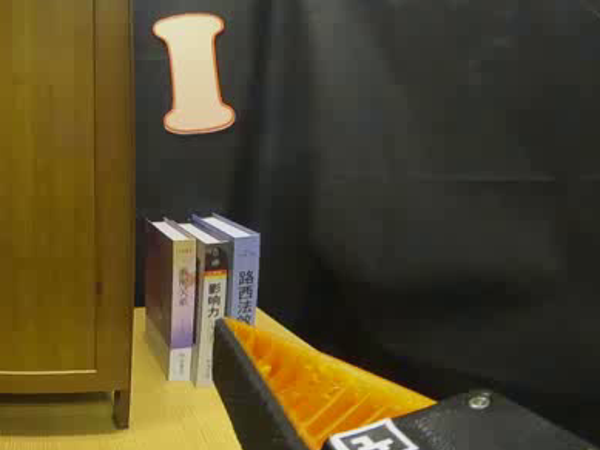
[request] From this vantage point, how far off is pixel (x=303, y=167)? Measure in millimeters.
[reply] 1102 millimeters or so.
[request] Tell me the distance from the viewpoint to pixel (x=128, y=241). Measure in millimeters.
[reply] It's roughly 460 millimeters from the lens.
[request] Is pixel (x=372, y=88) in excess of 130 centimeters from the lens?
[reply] No
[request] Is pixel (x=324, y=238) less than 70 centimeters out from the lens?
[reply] No
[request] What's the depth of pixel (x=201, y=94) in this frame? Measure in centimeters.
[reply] It's roughly 109.8 centimeters from the lens.
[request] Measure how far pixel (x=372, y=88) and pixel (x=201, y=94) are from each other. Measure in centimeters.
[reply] Roughly 41.8 centimeters.
